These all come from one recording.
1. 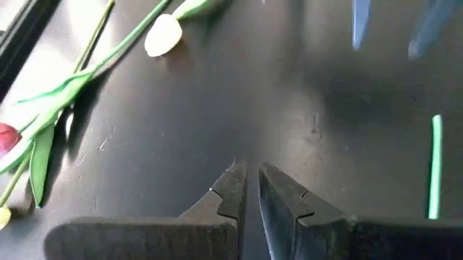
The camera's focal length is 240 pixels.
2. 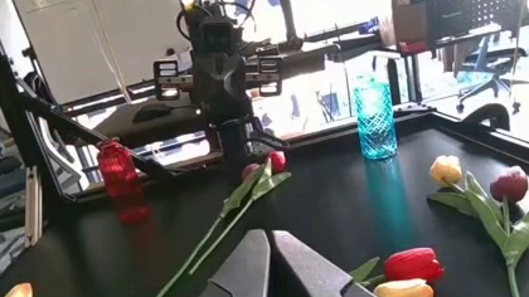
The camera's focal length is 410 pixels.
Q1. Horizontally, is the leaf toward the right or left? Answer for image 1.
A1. Left.

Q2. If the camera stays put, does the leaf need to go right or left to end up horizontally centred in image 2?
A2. Left.

